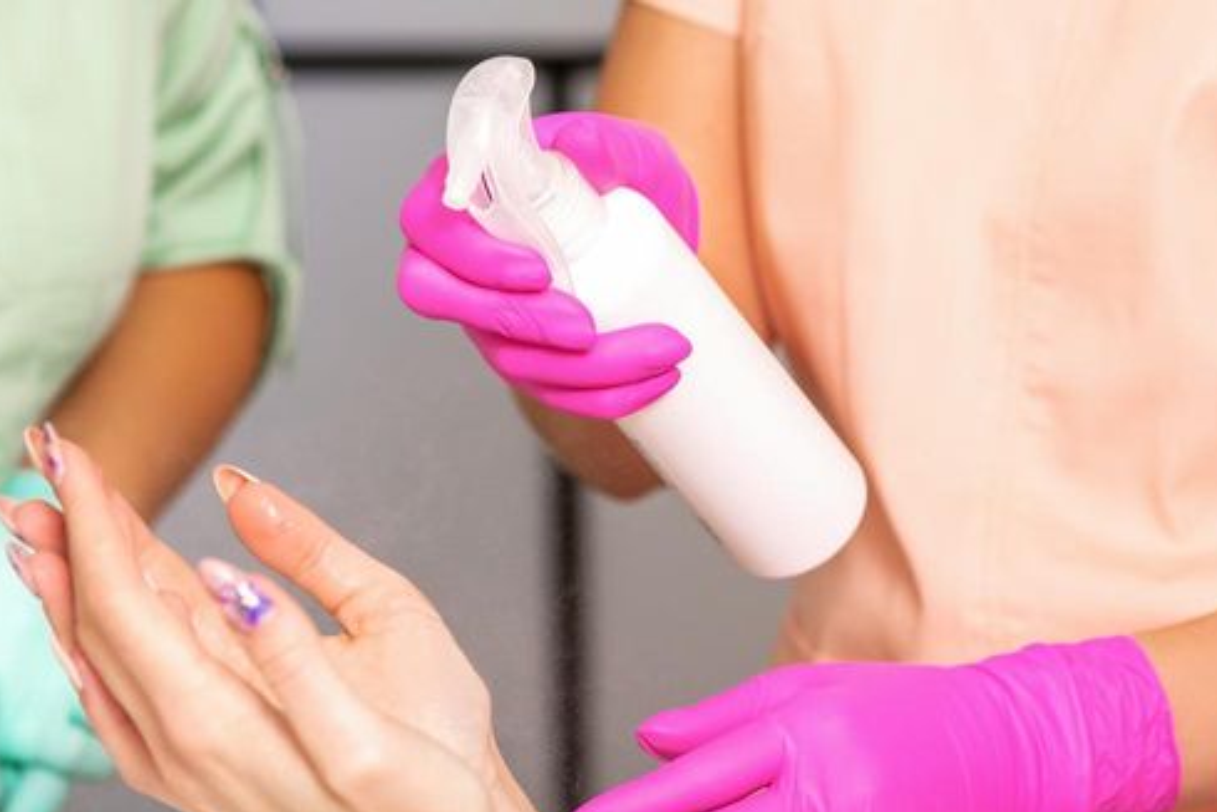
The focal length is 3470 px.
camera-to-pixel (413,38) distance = 1362 millimetres
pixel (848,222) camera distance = 1148 millimetres
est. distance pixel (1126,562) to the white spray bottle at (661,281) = 195 millimetres
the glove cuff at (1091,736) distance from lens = 1050 millimetres
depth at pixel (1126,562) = 1125 millimetres
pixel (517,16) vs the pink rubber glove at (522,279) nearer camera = The pink rubber glove at (522,279)
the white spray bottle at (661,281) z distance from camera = 1040 millimetres
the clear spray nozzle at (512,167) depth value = 1018 millimetres
